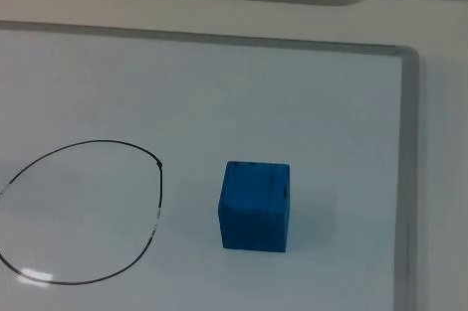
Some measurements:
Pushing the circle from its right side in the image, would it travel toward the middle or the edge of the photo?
the edge
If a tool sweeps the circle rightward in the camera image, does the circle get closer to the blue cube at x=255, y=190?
yes
